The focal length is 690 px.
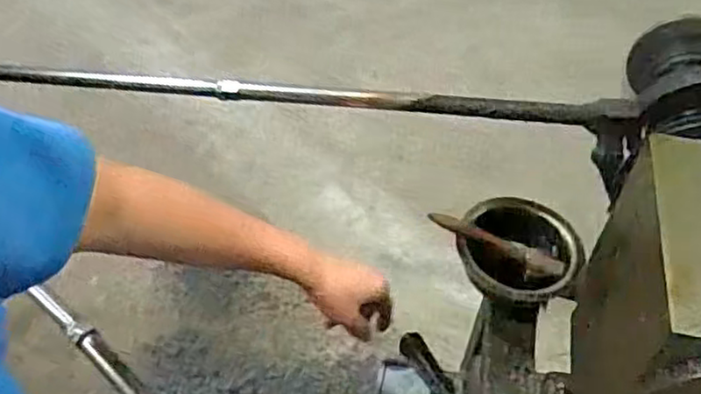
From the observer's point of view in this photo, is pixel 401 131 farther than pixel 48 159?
Yes

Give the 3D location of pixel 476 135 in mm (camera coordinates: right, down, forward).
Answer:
(356, -175, 1944)

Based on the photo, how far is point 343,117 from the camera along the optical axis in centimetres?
203.3

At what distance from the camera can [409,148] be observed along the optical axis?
200.0cm

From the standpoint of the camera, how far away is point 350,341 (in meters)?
1.544

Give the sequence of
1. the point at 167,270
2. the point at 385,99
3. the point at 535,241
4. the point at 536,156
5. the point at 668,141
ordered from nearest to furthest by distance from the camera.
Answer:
1. the point at 668,141
2. the point at 385,99
3. the point at 535,241
4. the point at 167,270
5. the point at 536,156

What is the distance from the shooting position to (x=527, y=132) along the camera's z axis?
6.168 ft

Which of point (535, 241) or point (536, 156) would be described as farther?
point (536, 156)

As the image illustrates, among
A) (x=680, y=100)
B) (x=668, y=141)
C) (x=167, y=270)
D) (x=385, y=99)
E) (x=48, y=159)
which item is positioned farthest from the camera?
(x=167, y=270)

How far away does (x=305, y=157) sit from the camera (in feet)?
6.498

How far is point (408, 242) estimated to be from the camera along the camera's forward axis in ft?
5.645

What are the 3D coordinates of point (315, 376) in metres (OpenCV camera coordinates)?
(-0.074, 0.384, 1.480)

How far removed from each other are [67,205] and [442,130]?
1672 mm

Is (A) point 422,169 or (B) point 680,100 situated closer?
(B) point 680,100

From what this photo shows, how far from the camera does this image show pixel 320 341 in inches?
60.97

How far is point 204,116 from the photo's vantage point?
1926 millimetres

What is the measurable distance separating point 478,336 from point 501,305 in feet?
0.139

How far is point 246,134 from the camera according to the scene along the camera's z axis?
1.946 metres

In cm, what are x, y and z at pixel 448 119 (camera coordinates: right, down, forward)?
(28.0, -22.2, 197.5)

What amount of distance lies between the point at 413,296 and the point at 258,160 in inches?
23.31

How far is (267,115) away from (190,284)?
0.598 metres

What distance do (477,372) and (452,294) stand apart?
93.1 cm

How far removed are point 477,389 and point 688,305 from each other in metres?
0.335
